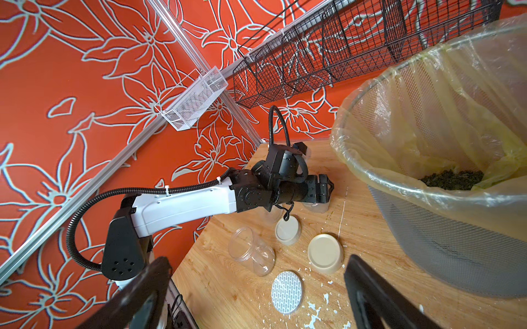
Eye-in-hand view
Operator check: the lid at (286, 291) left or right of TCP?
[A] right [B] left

[A] right

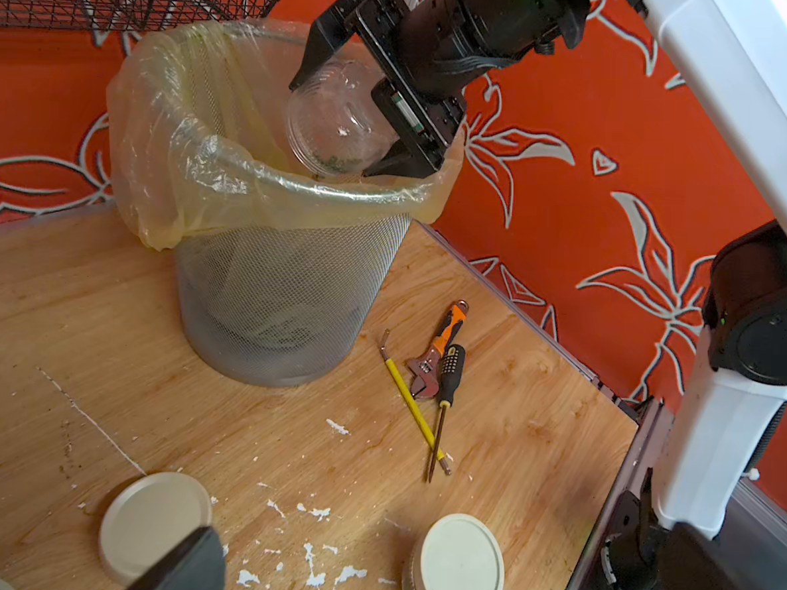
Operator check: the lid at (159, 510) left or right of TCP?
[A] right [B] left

[B] left

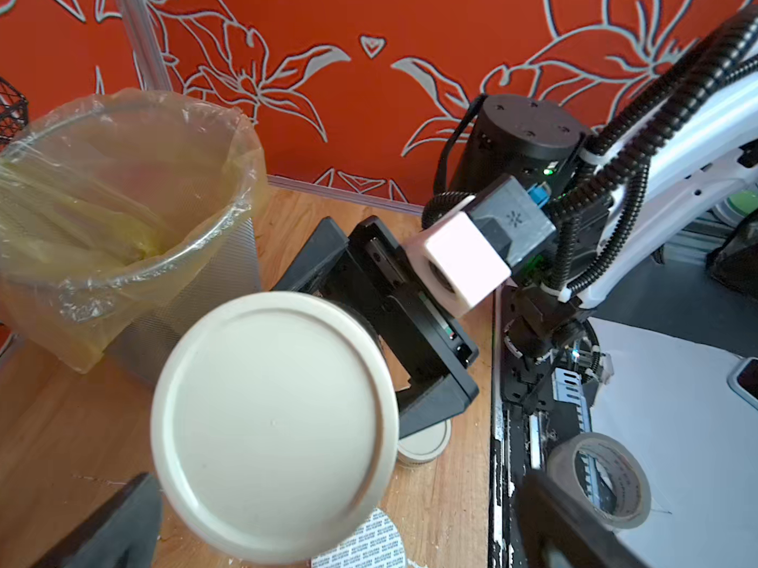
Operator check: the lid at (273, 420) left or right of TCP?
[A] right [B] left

[B] left

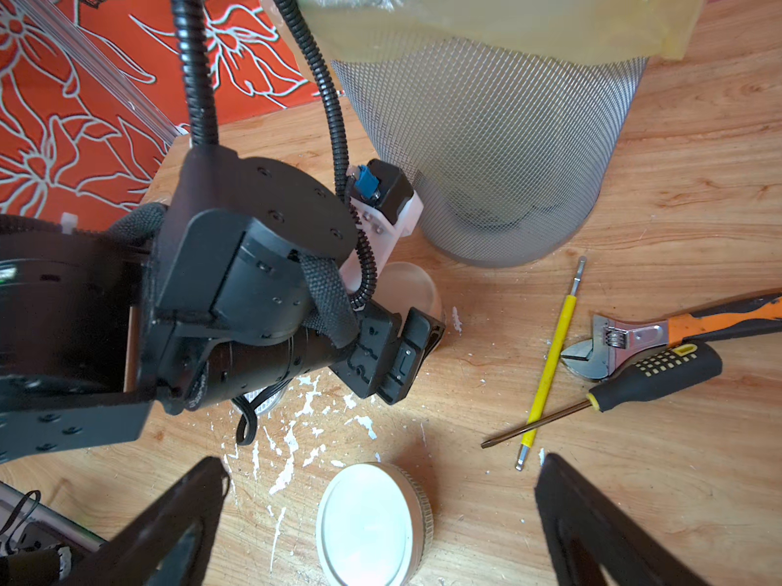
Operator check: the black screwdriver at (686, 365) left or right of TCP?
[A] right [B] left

[A] right

